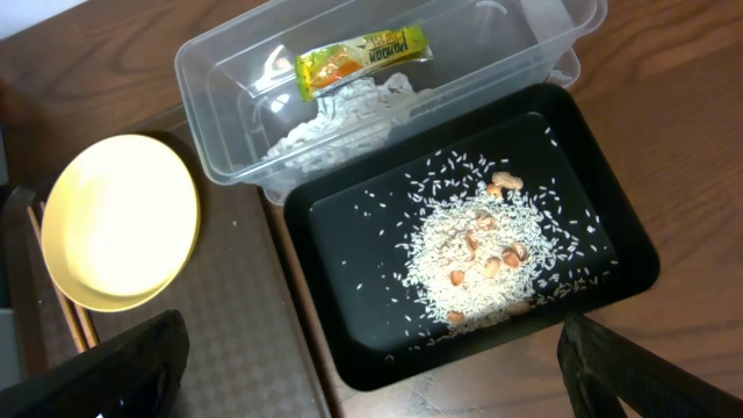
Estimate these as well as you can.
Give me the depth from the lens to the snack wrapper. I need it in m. 0.366
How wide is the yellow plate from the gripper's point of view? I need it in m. 0.186
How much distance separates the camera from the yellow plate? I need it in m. 0.409
